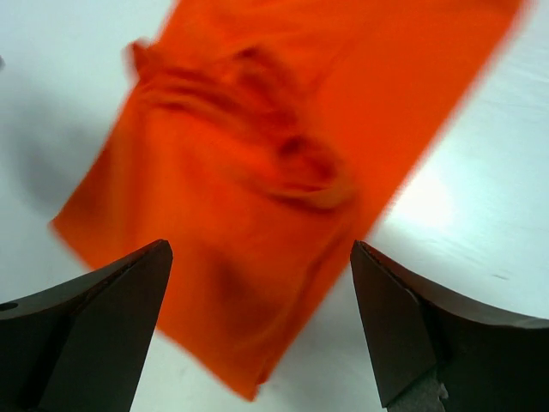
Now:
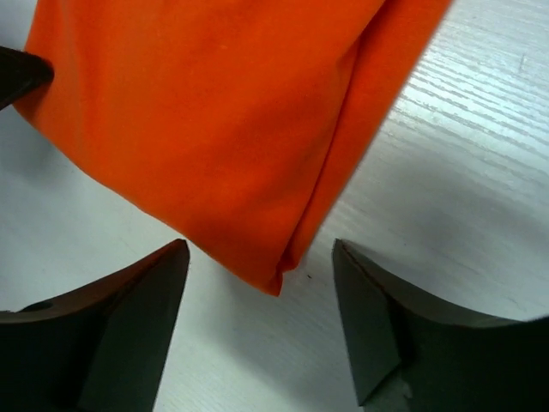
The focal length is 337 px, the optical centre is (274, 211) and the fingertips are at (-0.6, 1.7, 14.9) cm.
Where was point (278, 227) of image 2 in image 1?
[259, 354]
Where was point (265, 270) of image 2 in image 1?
[246, 385]
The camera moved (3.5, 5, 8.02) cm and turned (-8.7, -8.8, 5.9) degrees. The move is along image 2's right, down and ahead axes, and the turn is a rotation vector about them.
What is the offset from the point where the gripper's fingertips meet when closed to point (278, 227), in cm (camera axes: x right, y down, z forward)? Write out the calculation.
In image 1: (259, 354)
Lens distortion: small
Corrected for the turn = (259, 354) rotated by (8.7, 8.8, -5.9) degrees = (322, 296)
Disparity in y = 296 - 227 = 69 px
Pixels from centre = 296 - 211 = 85 px
Depth = (focal length * move down - pixels from centre * move ahead) / disparity = (337 * 5 - 85 * 8.02) / 69 = (1685 - 681.7) / 69 = 1003.3 / 69 = 14.5 cm
Right of the camera = (x - centre x) * depth / focal length = (278 - 274) * 14.5 / 337 = 0.2 cm
Down from the camera = (y - centre y) * depth / focal length = (227 - 211) * 14.5 / 337 = 0.7 cm
From the fingertips = (right, down, depth) - fingertips = (0.2, 0.7, 14.5) - (-0.6, 1.7, 14.9) = (0.8, -1.0, -0.4) cm
Between the fingers? yes
